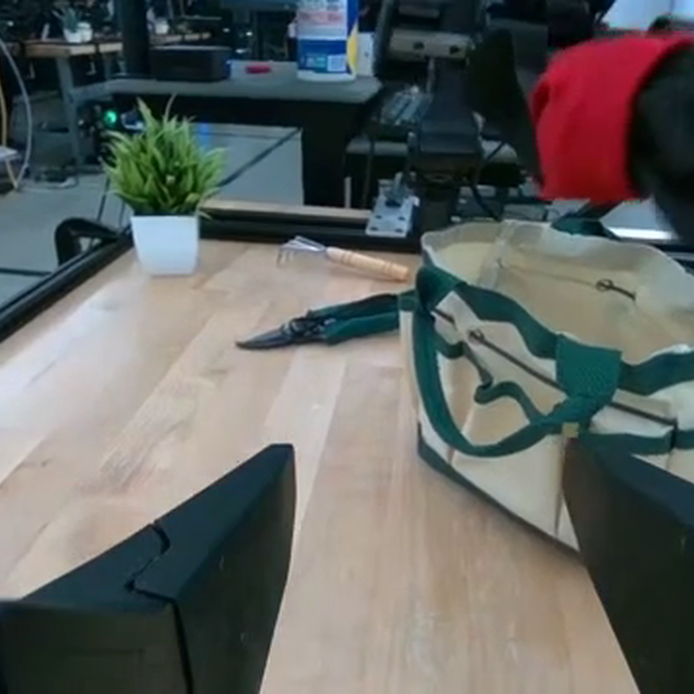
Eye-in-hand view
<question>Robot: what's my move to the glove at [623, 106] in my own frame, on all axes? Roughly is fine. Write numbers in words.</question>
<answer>Right by nine centimetres, up by six centimetres and forward by eighteen centimetres.</answer>
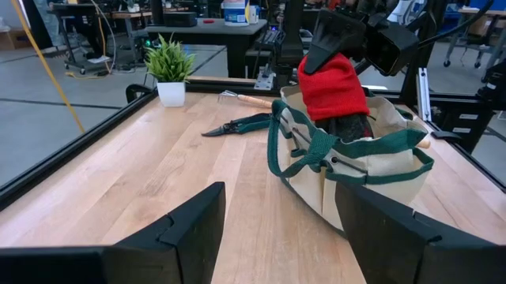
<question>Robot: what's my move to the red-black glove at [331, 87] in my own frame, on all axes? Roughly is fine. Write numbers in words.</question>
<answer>Right by eight centimetres, up by two centimetres and forward by twenty centimetres.</answer>
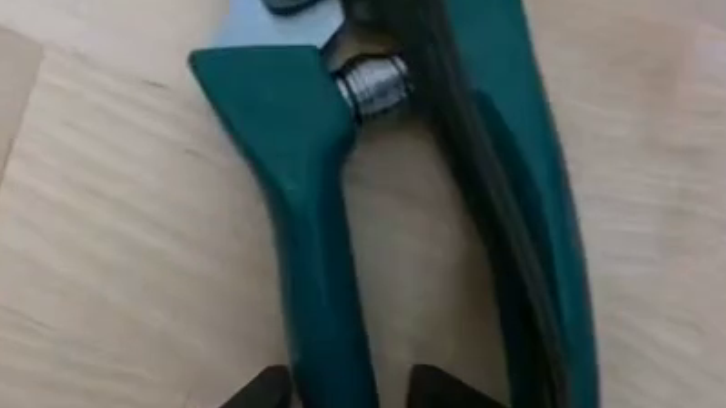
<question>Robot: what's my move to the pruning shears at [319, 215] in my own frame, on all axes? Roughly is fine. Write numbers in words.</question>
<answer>Left by one centimetre, up by three centimetres and back by one centimetre.</answer>
